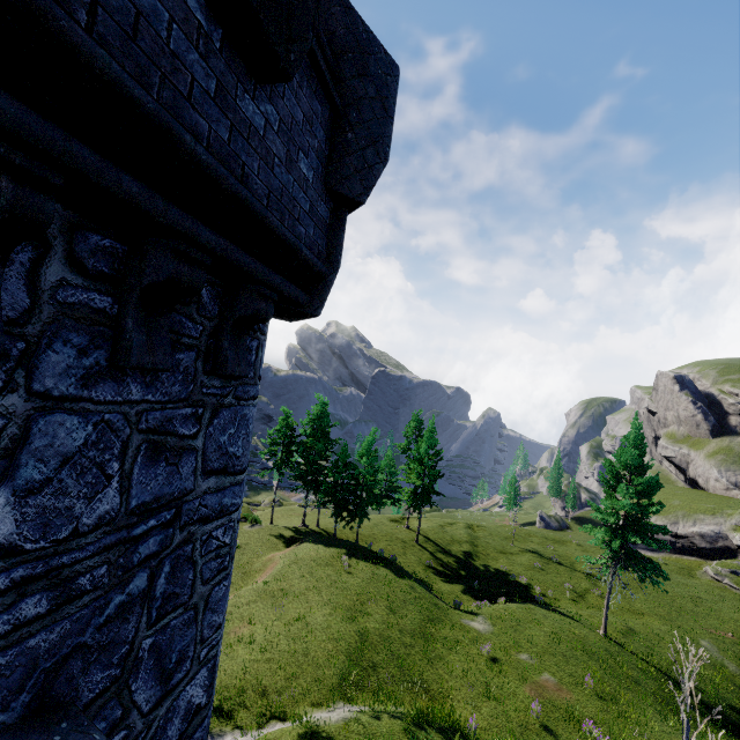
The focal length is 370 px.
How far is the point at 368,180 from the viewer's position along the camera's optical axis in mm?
4270

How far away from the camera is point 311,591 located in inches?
930

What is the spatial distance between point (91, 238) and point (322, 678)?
20.8 metres

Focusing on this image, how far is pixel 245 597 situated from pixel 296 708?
9104mm

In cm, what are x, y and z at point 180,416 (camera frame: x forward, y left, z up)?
(303, 155, -38)

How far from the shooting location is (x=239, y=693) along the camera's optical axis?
15.4 meters

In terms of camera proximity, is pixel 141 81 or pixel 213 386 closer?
pixel 141 81

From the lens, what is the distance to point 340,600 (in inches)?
900

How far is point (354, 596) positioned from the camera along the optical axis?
77.4ft

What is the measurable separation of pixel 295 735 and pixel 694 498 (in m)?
61.6

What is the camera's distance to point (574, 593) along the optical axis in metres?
33.1

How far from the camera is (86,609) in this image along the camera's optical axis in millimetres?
2410

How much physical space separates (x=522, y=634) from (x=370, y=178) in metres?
28.1

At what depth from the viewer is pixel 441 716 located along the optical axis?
1455cm

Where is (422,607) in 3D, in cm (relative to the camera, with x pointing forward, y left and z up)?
(2386, -339, -1532)

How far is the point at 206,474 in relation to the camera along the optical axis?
11.3 ft

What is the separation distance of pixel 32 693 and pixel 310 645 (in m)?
20.4

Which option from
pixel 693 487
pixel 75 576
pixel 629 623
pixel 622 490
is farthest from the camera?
pixel 693 487

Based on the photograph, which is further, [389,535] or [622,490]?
[389,535]

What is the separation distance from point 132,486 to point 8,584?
78 centimetres

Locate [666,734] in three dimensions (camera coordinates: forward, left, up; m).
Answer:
(17.34, -13.90, -17.10)

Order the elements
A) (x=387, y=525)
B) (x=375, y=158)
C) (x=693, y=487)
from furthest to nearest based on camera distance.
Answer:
(x=693, y=487) → (x=387, y=525) → (x=375, y=158)

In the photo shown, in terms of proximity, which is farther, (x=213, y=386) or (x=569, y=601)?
(x=569, y=601)
